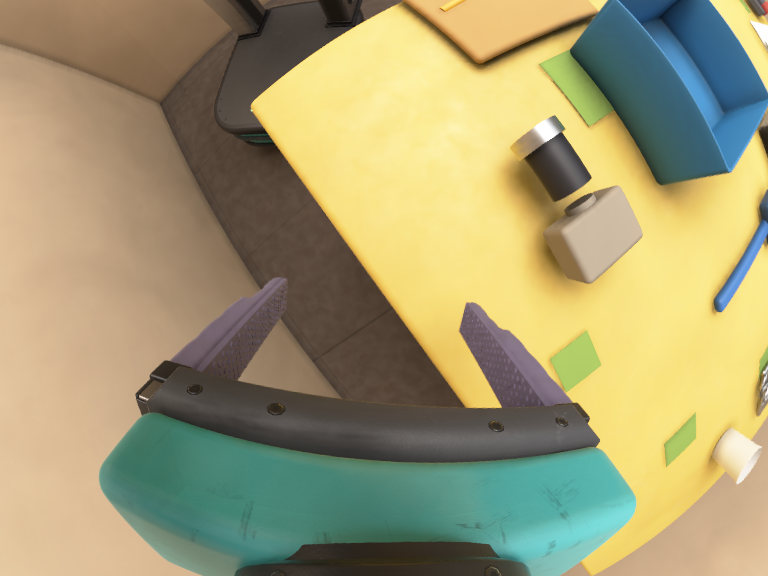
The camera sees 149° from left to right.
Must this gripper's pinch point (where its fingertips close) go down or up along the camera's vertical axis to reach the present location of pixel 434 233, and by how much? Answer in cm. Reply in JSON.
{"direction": "up", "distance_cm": 7.1}

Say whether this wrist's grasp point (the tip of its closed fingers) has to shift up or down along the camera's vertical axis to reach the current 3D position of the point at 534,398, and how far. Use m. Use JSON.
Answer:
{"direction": "down", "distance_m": 0.033}

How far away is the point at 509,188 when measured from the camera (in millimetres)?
287

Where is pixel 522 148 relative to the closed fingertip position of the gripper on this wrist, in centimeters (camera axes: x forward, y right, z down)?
(1.2, 12.8, -13.6)

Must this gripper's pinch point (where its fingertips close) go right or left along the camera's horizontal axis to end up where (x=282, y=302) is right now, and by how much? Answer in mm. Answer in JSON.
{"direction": "left", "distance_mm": 63}

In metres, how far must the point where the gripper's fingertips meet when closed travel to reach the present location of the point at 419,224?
0.133

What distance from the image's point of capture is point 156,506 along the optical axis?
0.031 metres

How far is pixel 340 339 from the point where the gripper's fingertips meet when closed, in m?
0.927

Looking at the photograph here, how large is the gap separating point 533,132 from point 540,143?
0.011 meters

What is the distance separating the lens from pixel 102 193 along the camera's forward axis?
546 mm

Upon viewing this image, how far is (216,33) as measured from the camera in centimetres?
90.7

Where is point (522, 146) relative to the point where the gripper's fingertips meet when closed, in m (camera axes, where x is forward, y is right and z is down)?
(0.010, 0.128, -0.138)

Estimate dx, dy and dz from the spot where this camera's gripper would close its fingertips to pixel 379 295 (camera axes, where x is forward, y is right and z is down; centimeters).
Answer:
(85.1, -1.1, 1.4)

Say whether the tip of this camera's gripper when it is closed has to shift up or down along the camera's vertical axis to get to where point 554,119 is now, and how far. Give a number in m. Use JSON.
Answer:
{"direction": "up", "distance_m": 0.161}

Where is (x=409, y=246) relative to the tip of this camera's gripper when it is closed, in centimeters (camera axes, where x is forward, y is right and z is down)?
(10.2, 3.3, -5.7)

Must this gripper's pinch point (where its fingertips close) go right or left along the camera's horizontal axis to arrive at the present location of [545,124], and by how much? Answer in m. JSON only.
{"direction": "right", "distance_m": 0.143}

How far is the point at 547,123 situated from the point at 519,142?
0.032 metres

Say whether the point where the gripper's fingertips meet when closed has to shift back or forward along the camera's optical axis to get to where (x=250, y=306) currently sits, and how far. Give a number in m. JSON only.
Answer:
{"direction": "back", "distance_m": 0.064}

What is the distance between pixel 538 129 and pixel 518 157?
37 mm

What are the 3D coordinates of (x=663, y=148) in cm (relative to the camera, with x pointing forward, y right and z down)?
(20.7, 33.4, -16.7)
